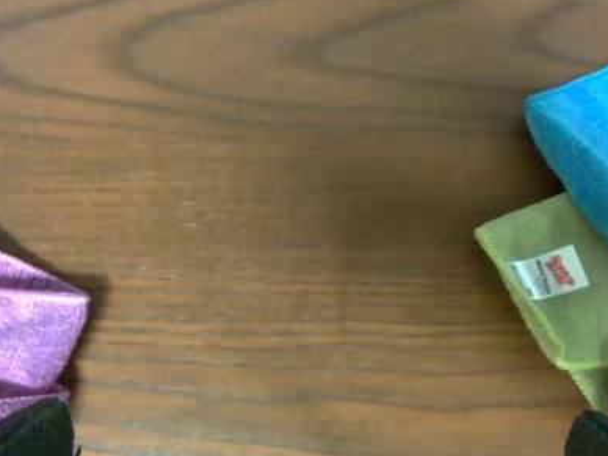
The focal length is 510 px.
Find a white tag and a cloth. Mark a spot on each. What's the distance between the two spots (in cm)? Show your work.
White tag: at (549, 273), depth ~ 24.5 cm
Cloth: at (605, 326), depth ~ 24.1 cm
Gap in the image plane ~ 3.6 cm
Depth gap = 24.5 - 24.1 = 0.4 cm
Distance = sqrt(gap in the image plane**2 + depth gap**2) = sqrt(3.6**2 + 0.4**2) = 3.6 cm
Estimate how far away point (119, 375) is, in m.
0.244
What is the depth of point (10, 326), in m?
0.237
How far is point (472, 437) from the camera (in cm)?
24.2
